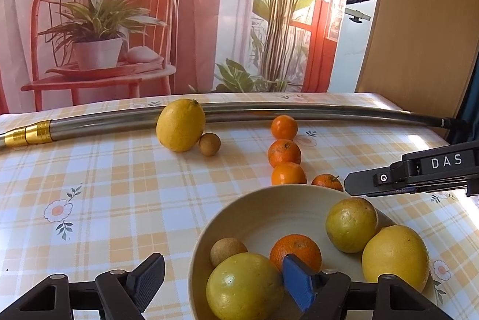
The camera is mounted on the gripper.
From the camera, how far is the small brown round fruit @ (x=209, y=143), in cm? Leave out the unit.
30.7
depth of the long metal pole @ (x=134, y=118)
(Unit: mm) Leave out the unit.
342
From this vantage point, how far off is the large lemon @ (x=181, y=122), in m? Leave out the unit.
0.285
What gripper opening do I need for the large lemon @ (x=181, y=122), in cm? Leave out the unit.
5.2
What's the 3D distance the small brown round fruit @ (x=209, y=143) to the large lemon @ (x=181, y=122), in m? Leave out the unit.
0.042
